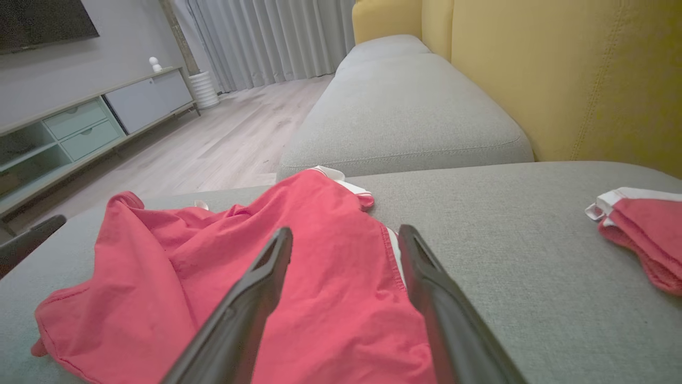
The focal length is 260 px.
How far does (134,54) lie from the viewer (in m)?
2.386

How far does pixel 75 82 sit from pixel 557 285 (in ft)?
9.801

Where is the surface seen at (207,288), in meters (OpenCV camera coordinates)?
(-0.132, 0.074, 0.256)

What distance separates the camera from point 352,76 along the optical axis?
42.62 inches

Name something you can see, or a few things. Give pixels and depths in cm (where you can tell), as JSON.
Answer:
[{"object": "dark screen", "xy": [43, 22]}, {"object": "grey wall", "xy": [80, 70], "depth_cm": 193.9}]

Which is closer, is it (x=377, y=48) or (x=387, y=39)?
(x=377, y=48)

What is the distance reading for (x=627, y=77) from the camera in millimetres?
364

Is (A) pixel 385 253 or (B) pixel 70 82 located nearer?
(A) pixel 385 253

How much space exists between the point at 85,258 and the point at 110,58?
281.7 cm

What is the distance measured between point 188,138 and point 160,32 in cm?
150.9

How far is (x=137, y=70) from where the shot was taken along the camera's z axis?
2.415 metres

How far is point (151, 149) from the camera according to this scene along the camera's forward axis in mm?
2158

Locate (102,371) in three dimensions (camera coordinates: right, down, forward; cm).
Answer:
(-19.8, 13.1, 20.7)

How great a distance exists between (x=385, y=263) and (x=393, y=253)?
12 millimetres

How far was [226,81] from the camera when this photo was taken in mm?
3598

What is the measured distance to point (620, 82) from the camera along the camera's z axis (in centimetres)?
37.3

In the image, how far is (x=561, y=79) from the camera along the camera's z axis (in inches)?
17.65

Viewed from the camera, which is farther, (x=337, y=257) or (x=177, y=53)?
(x=177, y=53)
